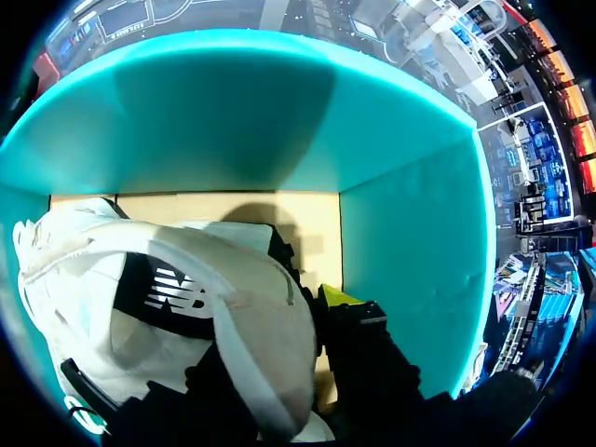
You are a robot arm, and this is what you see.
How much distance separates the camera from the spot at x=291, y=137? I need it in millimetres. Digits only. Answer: 73
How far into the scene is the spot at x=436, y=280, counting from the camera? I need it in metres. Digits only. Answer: 0.077
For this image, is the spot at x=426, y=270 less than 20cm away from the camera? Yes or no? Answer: Yes
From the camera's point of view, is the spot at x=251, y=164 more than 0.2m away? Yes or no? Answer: No
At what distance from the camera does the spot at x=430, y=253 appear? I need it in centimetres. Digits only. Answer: 8.3
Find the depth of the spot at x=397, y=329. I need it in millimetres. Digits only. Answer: 99
